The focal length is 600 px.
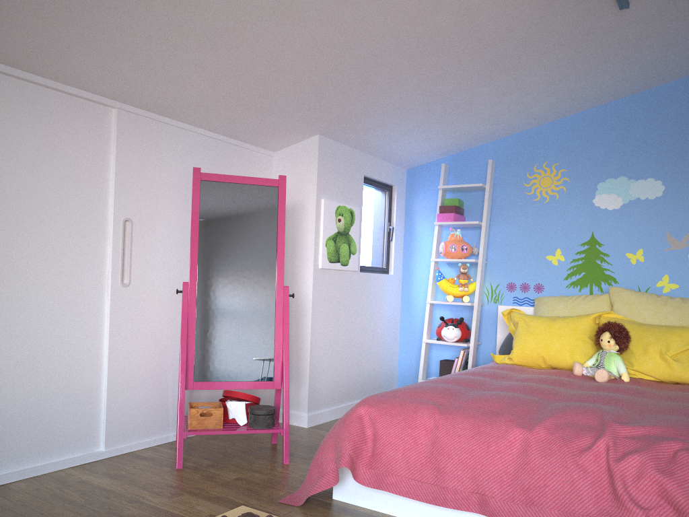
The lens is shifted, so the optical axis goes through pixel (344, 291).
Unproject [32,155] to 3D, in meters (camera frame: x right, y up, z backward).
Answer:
(-1.37, 0.59, -2.61)

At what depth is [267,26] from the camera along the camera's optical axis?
2.48 m

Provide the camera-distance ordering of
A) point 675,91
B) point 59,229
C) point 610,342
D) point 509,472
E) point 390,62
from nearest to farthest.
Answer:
point 509,472, point 59,229, point 390,62, point 610,342, point 675,91

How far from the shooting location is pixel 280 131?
360 cm

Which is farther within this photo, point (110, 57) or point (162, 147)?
point (162, 147)

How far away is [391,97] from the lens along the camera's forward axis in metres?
3.35

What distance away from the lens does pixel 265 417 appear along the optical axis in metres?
3.00

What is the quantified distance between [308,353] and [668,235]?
238 cm

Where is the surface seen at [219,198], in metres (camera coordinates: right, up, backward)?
(-0.66, 0.49, -3.11)

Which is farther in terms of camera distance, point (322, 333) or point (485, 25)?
point (322, 333)

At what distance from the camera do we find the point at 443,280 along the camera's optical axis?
168 inches

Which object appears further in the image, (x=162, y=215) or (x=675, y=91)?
(x=675, y=91)

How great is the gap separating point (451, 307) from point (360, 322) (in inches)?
29.9

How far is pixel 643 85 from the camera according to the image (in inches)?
148

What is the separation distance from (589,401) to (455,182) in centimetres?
240

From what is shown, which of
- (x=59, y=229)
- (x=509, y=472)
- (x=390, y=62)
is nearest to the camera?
(x=509, y=472)

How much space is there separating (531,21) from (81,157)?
2.20m

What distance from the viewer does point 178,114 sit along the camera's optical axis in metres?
3.16

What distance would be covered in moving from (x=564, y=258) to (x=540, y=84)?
1.20 m

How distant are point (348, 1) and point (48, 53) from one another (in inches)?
48.8

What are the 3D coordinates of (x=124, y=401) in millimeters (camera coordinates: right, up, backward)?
(-1123, -563, -3046)

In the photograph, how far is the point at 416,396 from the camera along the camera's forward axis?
8.36 feet

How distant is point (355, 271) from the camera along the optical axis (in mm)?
4169
